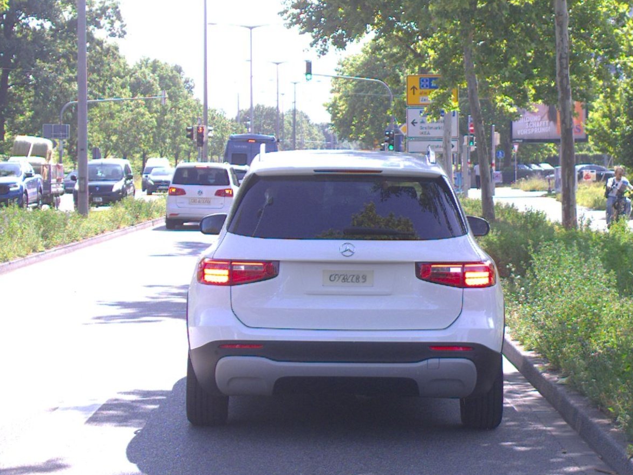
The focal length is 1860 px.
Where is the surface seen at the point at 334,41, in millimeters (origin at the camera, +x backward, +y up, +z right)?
(-71715, 7523, 704)

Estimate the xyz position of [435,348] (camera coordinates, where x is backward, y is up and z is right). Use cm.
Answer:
(-996, -59, 64)

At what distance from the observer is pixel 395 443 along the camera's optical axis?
10.4 meters

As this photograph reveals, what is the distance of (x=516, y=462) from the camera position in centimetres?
972

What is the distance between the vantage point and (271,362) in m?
9.95

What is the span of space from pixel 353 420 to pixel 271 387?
70 cm

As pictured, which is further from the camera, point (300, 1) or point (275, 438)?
point (300, 1)

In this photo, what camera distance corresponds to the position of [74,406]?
11.8m

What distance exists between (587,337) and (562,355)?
0.28 m

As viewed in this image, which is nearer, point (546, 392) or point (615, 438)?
point (615, 438)

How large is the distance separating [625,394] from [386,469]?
181cm

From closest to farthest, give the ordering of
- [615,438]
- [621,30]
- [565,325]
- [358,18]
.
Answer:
[615,438], [565,325], [621,30], [358,18]

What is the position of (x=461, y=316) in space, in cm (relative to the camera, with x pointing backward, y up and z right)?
(-1003, -43, 78)

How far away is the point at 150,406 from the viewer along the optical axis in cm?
1179

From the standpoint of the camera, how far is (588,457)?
10.0 m

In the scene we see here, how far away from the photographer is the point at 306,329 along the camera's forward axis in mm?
10020

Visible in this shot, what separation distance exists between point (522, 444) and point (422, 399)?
80 cm

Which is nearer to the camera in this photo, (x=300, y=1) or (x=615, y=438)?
(x=615, y=438)

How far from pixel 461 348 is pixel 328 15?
62307 mm

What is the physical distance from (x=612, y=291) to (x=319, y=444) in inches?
271

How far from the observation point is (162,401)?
12121 millimetres

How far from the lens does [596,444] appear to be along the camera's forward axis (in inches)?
408

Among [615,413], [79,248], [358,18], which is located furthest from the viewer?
[358,18]
